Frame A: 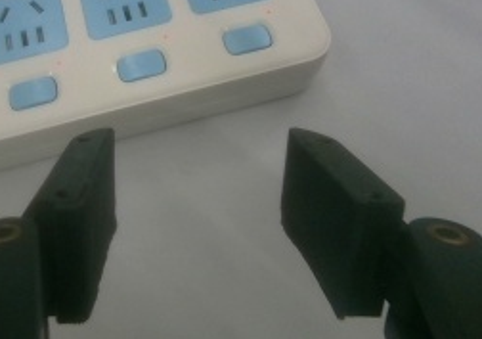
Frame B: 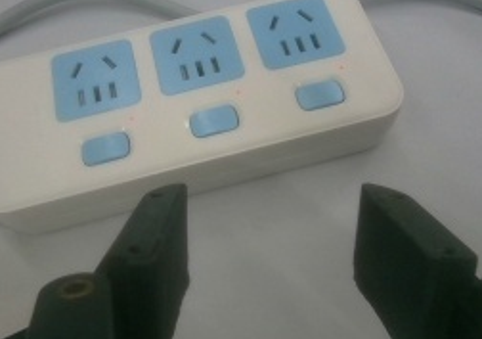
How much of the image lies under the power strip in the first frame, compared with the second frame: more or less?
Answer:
more
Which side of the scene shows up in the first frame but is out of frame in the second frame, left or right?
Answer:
right
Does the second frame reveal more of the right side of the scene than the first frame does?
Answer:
no
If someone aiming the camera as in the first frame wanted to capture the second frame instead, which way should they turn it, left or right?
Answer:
left
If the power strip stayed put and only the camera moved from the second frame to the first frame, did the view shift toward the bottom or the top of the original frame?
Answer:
the bottom
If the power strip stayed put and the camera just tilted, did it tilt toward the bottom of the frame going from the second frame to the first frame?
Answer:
yes
